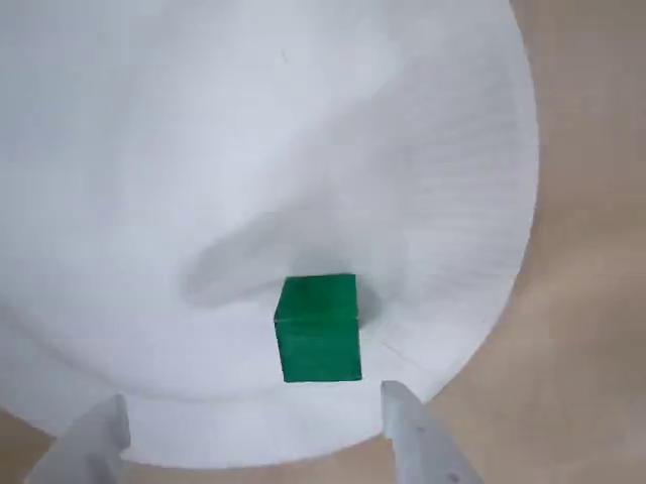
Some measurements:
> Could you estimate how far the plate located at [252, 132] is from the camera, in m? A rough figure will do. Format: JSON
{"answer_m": 0.10}
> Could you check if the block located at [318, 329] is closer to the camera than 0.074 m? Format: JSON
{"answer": false}
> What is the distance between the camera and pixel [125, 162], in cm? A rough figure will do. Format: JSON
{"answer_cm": 11}
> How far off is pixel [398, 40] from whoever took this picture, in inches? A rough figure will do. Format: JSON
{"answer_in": 3}
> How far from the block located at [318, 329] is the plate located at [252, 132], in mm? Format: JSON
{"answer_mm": 62}
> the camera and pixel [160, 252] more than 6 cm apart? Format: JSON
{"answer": true}
